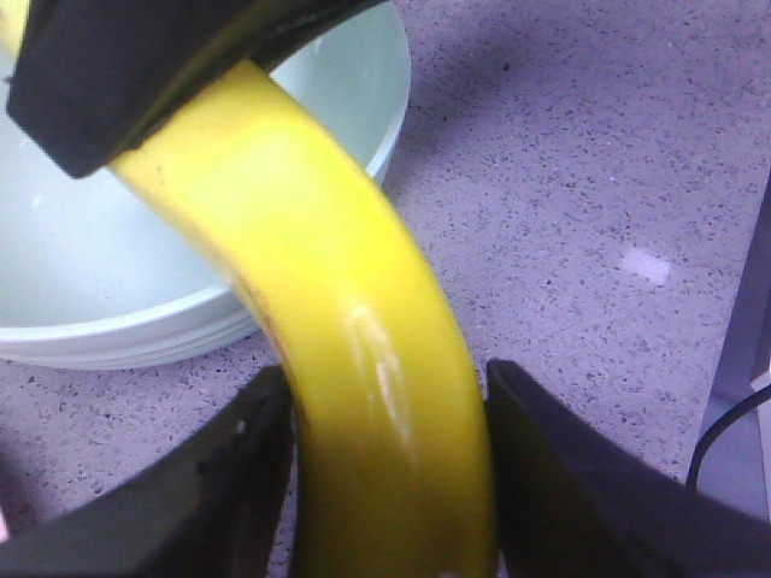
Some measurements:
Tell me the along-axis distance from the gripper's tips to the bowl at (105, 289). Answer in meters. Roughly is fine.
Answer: 0.13 m
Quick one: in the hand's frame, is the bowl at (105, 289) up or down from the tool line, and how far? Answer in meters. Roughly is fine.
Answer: Down by 0.02 m
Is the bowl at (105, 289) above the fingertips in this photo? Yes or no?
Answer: Yes
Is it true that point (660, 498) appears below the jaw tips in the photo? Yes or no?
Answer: Yes
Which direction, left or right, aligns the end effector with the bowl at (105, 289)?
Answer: Left
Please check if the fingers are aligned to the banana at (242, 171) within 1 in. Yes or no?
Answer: No
